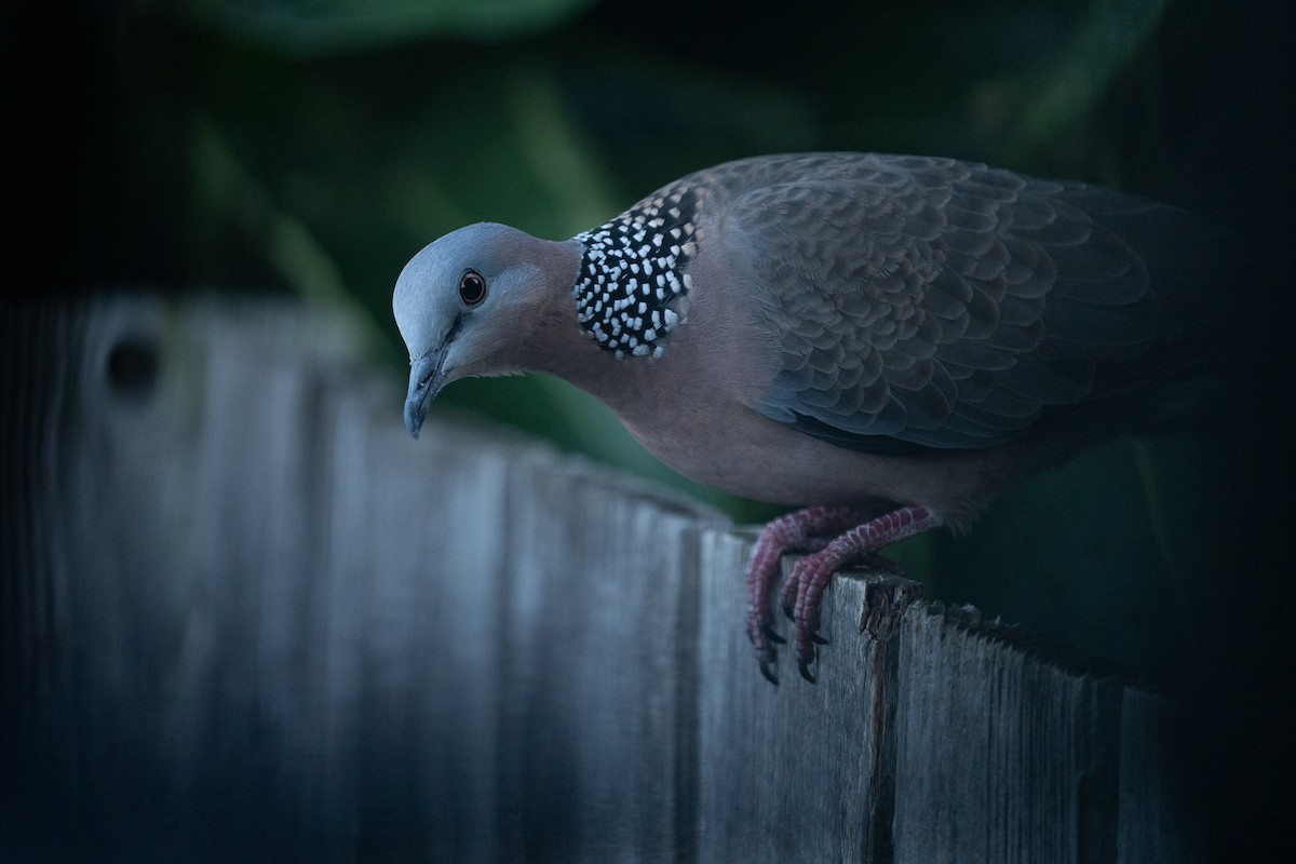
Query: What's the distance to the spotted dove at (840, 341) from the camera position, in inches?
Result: 17.3 in
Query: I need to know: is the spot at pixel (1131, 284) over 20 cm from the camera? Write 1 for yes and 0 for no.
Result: 1
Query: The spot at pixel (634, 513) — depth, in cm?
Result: 45.8 cm
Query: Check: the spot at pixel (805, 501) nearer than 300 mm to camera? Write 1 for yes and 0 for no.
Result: 0
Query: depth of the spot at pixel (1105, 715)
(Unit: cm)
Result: 33.0 cm
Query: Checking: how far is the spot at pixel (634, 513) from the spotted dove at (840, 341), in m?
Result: 0.069 m
